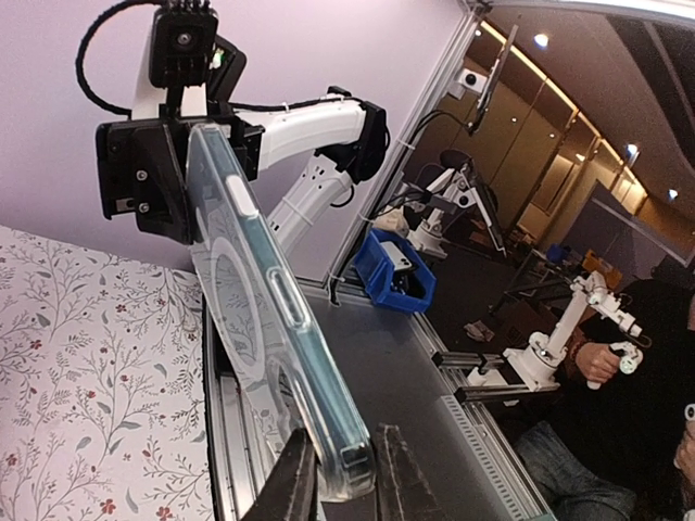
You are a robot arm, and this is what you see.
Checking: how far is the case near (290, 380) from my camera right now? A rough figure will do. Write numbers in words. ten centimetres
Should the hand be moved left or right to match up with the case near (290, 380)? left
